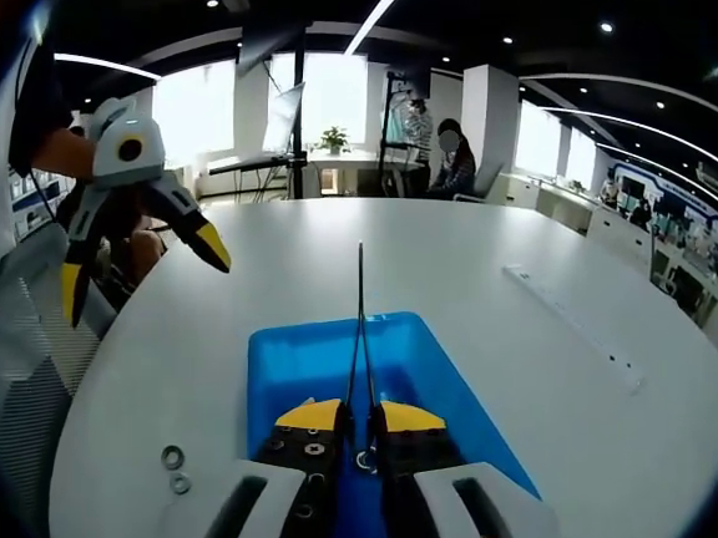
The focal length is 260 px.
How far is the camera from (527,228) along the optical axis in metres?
0.628

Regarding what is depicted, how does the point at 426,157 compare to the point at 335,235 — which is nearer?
the point at 335,235

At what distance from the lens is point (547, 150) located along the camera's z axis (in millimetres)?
3787

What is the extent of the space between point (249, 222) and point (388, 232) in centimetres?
29.6

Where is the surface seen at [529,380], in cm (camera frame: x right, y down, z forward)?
(15.6, 9.9, 18.8)

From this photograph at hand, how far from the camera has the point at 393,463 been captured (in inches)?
2.33

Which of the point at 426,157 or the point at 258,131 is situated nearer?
the point at 426,157

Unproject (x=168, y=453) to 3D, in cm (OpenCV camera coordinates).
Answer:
(-13.3, 12.4, 11.1)

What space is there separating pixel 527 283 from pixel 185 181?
4247mm

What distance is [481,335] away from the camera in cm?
24.4

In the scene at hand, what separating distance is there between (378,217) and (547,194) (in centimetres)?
278.7

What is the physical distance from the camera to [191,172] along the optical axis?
3331mm

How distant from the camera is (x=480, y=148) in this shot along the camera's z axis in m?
3.426

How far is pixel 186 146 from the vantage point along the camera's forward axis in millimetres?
3235

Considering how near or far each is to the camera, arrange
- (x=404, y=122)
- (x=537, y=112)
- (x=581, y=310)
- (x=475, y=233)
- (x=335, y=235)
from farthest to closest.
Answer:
(x=537, y=112), (x=404, y=122), (x=475, y=233), (x=335, y=235), (x=581, y=310)

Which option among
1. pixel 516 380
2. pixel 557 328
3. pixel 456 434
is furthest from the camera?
pixel 557 328

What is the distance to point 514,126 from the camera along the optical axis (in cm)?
329.6

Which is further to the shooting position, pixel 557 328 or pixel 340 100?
pixel 340 100

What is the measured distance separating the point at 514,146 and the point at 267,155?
4.279 metres

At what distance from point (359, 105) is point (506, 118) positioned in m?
2.350

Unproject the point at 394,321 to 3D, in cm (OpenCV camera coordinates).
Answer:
(2.6, 3.8, 18.7)

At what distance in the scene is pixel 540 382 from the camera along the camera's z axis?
18.3 cm

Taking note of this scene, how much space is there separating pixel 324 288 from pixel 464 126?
4.499 meters
